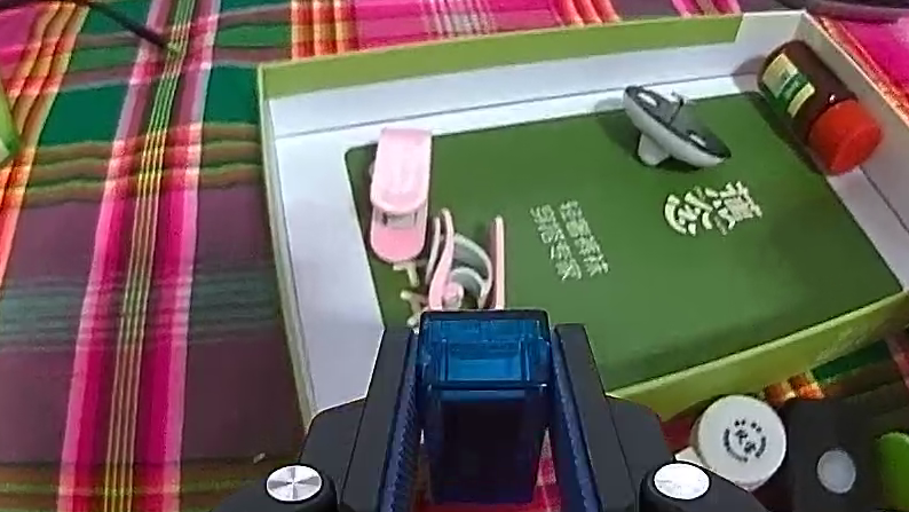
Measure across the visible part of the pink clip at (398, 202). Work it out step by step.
Actual size ≈ 4.5 cm
Opposite edges: (396, 263), (402, 128)
Size in the image = √((402 − 396)² + (263 − 128)²) = 135 px
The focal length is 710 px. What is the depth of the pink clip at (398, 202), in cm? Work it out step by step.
Depth = focal length × actual size / size in the image = 710 × 4.5 / 135 = 23.7 cm
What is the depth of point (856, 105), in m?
0.257
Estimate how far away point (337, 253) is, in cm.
22.5
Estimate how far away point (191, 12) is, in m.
0.322
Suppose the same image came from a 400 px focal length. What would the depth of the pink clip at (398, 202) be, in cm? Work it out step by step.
Depth = focal length × actual size / size in the image = 400 × 4.5 / 135 = 13.3 cm
